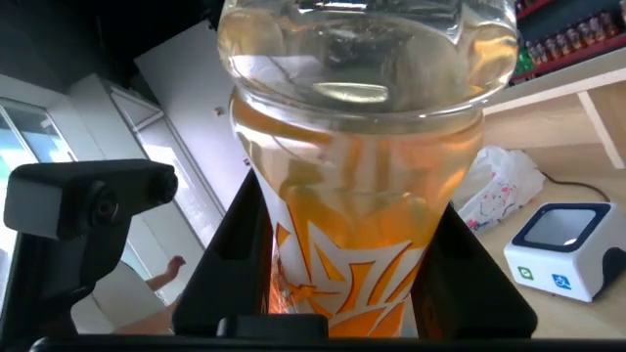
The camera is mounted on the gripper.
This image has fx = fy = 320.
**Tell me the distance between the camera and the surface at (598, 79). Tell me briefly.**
The depth is 0.490 meters.

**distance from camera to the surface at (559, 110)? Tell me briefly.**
Somewhere near 0.655 meters.

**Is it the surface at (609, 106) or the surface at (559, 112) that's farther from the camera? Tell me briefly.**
I think the surface at (559, 112).

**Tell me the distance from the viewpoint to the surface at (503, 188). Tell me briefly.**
0.560 meters, roughly.

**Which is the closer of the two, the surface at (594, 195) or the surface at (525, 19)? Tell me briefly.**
The surface at (594, 195) is closest.

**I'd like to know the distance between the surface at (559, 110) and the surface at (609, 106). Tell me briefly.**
Just about 0.175 meters.

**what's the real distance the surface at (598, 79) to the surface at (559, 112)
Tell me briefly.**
Just about 0.183 meters.

